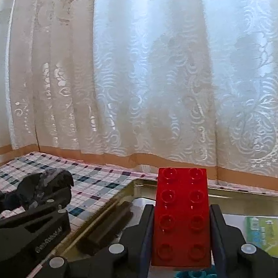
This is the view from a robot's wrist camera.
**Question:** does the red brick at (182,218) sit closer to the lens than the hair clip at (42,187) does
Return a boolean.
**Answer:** True

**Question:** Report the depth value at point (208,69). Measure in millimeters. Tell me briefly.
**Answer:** From where the picture was taken, point (208,69) is about 334 millimeters away.

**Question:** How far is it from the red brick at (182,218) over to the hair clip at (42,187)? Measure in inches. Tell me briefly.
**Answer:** Between the red brick at (182,218) and the hair clip at (42,187), the distance is 6.3 inches.

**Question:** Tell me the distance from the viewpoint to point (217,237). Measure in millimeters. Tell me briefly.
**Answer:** From the lens, point (217,237) is about 77 millimeters away.

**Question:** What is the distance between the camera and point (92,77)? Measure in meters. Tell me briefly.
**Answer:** Relative to the camera, point (92,77) sits at a depth of 0.458 meters.

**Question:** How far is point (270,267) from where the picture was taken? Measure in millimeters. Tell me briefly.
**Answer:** In camera coordinates, point (270,267) has a depth of 50 millimeters.

